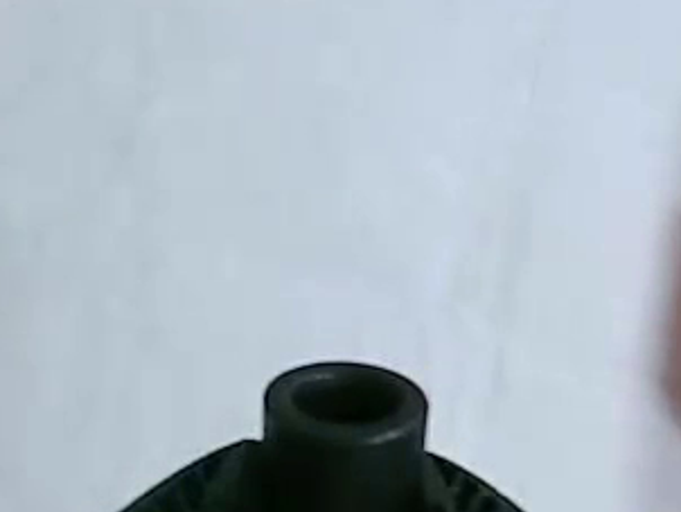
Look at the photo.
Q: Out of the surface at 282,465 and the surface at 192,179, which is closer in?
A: The surface at 282,465 is nearer the lens.
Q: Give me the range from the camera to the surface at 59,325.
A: I'd estimate 261 mm.
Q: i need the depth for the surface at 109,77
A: The surface at 109,77 sits about 287 mm away.
